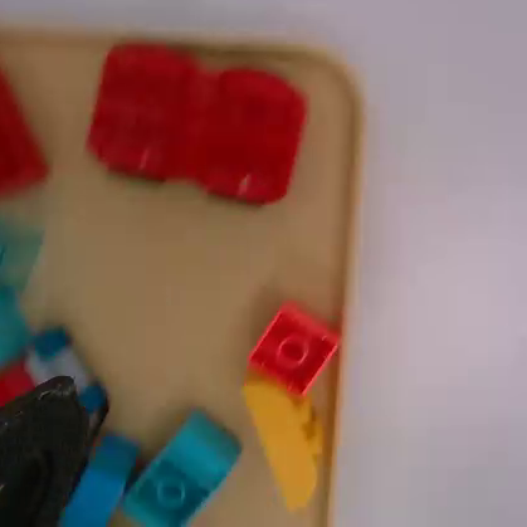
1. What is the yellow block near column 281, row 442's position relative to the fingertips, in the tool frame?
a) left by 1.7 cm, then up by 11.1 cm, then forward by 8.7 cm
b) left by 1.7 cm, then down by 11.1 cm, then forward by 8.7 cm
b
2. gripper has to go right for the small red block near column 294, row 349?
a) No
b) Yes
a
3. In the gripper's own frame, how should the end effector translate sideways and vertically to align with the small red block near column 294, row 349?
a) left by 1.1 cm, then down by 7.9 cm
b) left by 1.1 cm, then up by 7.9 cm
a
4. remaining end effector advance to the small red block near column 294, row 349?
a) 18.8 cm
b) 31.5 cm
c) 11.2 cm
c
